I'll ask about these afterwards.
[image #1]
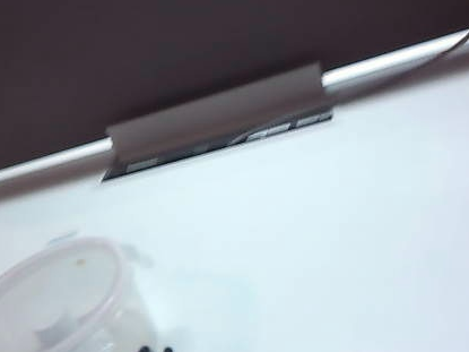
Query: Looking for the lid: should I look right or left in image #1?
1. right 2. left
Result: 2. left
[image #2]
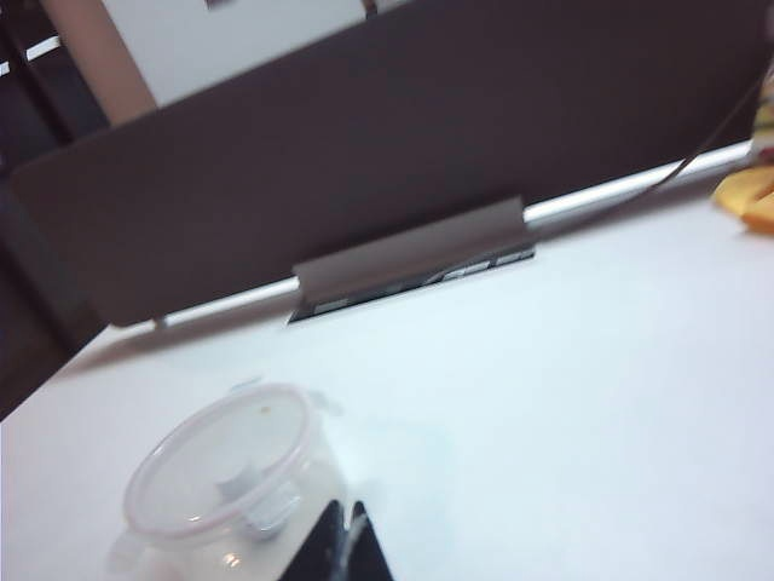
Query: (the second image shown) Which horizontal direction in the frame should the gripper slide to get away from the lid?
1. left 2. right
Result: 2. right
